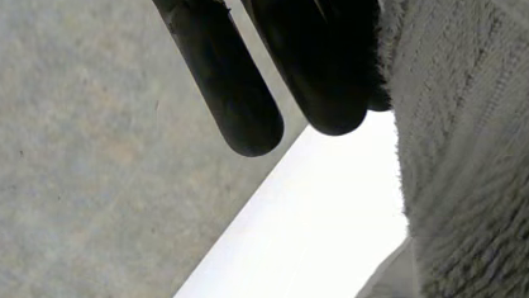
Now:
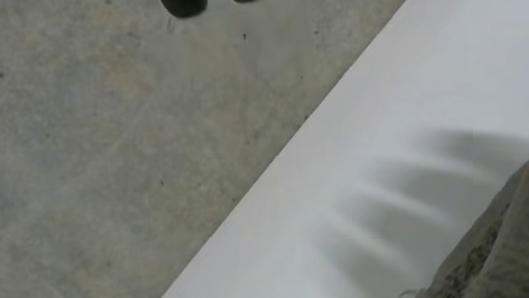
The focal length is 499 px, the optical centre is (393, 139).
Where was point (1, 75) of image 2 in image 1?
[22, 153]
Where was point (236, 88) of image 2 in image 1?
[210, 150]
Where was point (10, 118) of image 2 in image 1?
[29, 186]
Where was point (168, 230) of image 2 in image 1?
[158, 268]
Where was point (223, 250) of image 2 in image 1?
[203, 286]
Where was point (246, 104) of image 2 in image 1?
[219, 163]
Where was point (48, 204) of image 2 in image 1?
[60, 253]
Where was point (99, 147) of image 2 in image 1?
[100, 205]
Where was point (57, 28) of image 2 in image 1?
[65, 113]
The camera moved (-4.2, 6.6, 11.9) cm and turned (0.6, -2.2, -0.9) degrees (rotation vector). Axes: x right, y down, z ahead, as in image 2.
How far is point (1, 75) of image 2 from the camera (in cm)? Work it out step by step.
Same point in image 1: (22, 153)
Lens distortion: small
Without the rotation = (22, 153) rotated by (-0.6, 2.2, 0.9) degrees = (51, 152)
Disparity in y = 152 − 75 = 77 px
Pixels from centre = 152 − 139 = 13 px
Depth = (focal length × move down − pixels from centre × move ahead) ÷ disparity = (499 × 6.6 − 13 × 11.9) ÷ 77 = (3293.4 − 154.7) ÷ 77 = 3138.7 ÷ 77 = 40.8 cm
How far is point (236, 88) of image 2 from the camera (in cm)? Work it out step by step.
Same point in image 1: (210, 150)
Lens distortion: small
Without the rotation = (210, 150) rotated by (-0.6, 2.2, 0.9) degrees = (231, 152)
Disparity in y = 152 − 88 = 64 px
Pixels from centre = 152 − 139 = 13 px
Depth = (focal length × move down − pixels from centre × move ahead) ÷ disparity = (499 × 6.6 − 13 × 11.9) ÷ 64 = (3293.4 − 154.7) ÷ 64 = 3138.7 ÷ 64 = 49.0 cm
